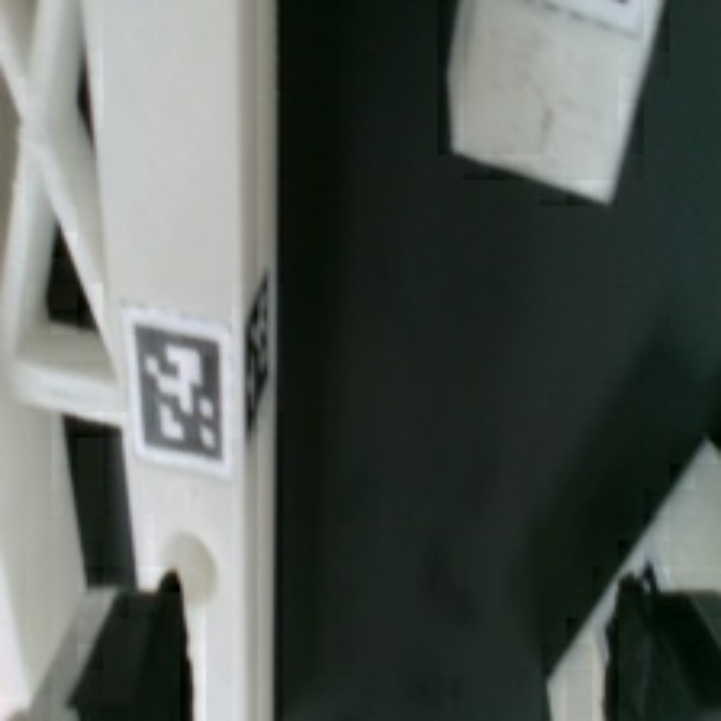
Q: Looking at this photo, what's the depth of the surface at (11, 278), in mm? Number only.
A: 126
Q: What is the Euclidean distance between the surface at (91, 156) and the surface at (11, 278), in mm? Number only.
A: 27
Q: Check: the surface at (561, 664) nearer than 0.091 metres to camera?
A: no
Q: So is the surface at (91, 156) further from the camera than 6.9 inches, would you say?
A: no
